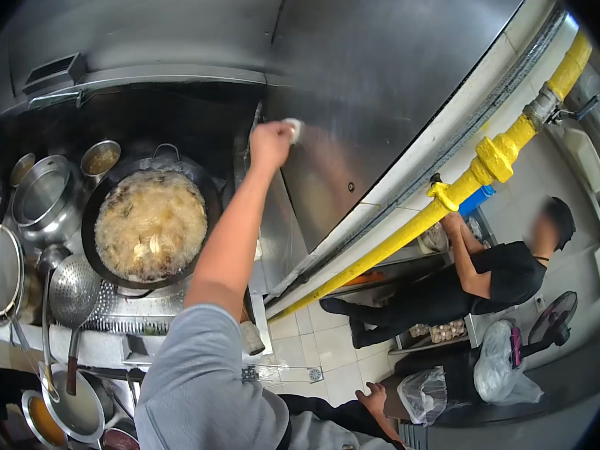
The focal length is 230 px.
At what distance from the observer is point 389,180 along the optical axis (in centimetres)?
27.4

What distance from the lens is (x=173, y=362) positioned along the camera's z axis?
6.19 inches

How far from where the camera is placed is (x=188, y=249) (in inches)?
22.52

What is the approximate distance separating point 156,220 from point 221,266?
391 mm

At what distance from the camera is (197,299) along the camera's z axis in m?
0.299

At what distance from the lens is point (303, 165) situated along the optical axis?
558 millimetres

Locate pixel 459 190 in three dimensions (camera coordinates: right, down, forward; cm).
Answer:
(20.1, -4.6, 23.8)

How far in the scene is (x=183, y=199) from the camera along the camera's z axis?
63.2 cm

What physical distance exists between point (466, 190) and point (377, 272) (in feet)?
5.094

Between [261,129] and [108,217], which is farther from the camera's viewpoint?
[108,217]

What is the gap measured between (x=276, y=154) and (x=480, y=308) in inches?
37.92

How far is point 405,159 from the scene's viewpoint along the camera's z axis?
24.8 centimetres

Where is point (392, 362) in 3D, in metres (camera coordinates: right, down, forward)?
(0.733, 1.059, 1.466)

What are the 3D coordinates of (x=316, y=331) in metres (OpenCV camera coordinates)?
(0.111, 0.702, 1.413)

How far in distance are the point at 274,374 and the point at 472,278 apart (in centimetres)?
119.8

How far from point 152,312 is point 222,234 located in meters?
0.464

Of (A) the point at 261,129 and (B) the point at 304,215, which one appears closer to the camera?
(A) the point at 261,129

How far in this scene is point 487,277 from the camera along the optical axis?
642mm

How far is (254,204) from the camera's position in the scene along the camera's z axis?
37.0 cm

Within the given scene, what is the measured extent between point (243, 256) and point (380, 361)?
5.408ft
